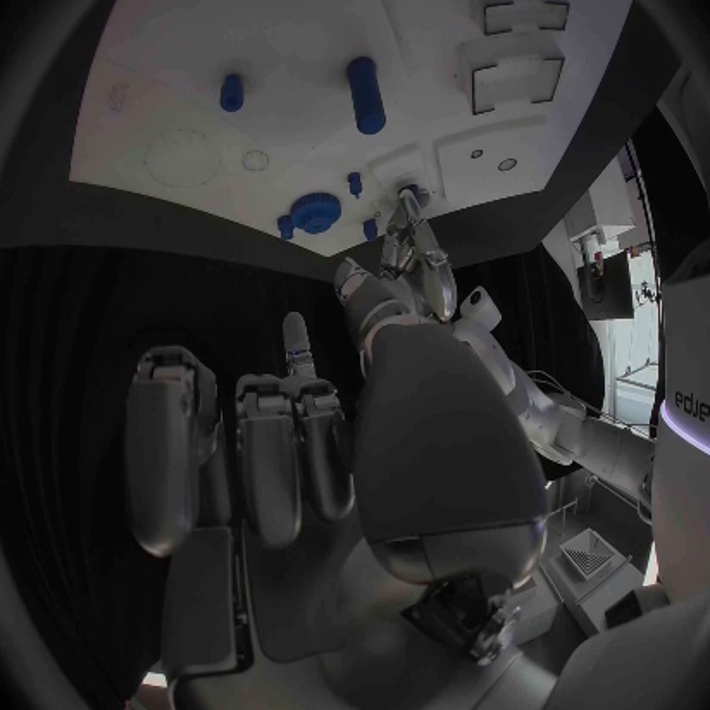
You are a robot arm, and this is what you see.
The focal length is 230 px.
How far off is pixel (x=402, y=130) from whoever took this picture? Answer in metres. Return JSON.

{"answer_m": 0.160}

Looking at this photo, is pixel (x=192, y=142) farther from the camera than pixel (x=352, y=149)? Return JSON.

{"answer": false}

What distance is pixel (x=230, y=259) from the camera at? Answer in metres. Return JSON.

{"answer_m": 0.333}

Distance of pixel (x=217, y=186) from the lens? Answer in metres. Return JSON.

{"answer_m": 0.175}

